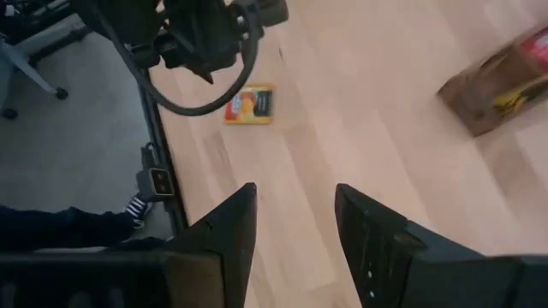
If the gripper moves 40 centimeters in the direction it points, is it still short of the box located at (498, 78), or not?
nope
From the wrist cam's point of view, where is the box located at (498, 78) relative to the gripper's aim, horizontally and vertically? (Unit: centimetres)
right: 29.2 centimeters, then up: 1.8 centimeters
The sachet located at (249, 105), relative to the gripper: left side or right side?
left
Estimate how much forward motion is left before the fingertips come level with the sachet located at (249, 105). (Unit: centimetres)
34.8 centimeters
